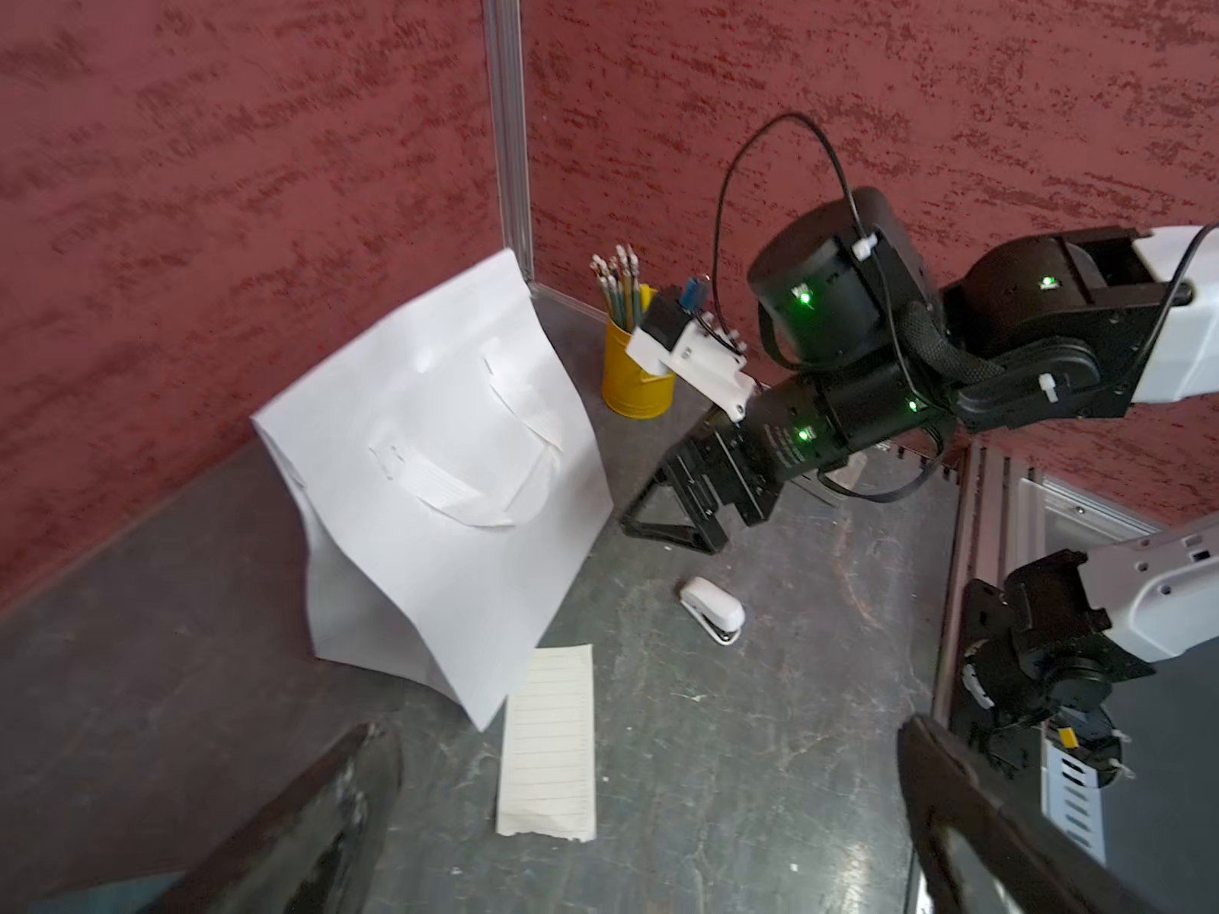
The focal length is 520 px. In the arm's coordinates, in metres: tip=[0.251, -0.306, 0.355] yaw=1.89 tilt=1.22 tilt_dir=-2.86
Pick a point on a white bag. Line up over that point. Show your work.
White bag: at (432, 445)
Spot straight below the gripper: (590, 906)
Offset right in the image ≈ -0.126 m
Offset up in the image ≈ 0.211 m
Image right, in the arm's axes = (cos(yaw), sin(yaw)) = (cos(1.89), sin(1.89)) = (-0.314, 0.949)
Image up, in the arm's axes = (-sin(yaw), cos(yaw)) = (-0.949, -0.314)
Move = offset right × image right + offset up × image up = -0.126 × (-0.314, 0.949) + 0.211 × (-0.949, -0.314) = (-0.161, -0.186) m
New position = tip + move = (0.251, -0.306) + (-0.161, -0.186) = (0.090, -0.492) m
Length of the move = √((-0.161)² + (-0.186)²) = 0.246 m
Lined up already (within 0.02 m)? 0.246 ≥ 0.02, so no
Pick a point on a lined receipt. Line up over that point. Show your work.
Lined receipt: at (549, 791)
Spot straight below the gripper: (590, 906)
Offset right in the image ≈ -0.034 m
Offset up in the image ≈ 0.062 m
Image right, in the arm's axes = (cos(yaw), sin(yaw)) = (cos(1.89), sin(1.89)) = (-0.314, 0.949)
Image up, in the arm's axes = (-sin(yaw), cos(yaw)) = (-0.949, -0.314)
Move = offset right × image right + offset up × image up = -0.034 × (-0.314, 0.949) + 0.062 × (-0.949, -0.314) = (-0.048, -0.052) m
New position = tip + move = (0.251, -0.306) + (-0.048, -0.052) = (0.203, -0.358) m
Length of the move = √((-0.048)² + (-0.052)²) = 0.071 m
Lined up already (within 0.02 m)? 0.071 ≥ 0.02, so no
